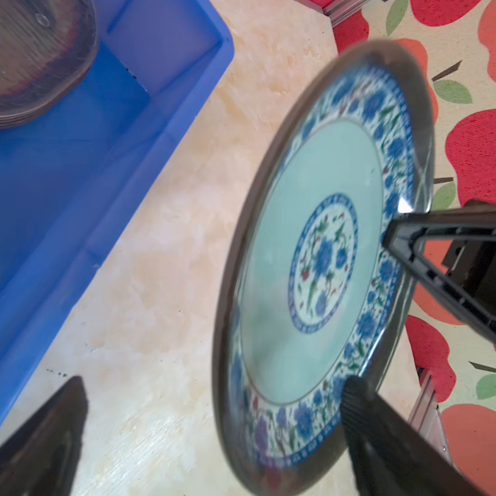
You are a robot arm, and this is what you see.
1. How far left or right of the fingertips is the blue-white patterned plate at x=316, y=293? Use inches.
1.7 in right.
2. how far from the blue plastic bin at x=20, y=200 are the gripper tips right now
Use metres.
~0.177 m.
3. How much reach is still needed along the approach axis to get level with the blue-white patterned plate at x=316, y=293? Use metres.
~0.038 m.
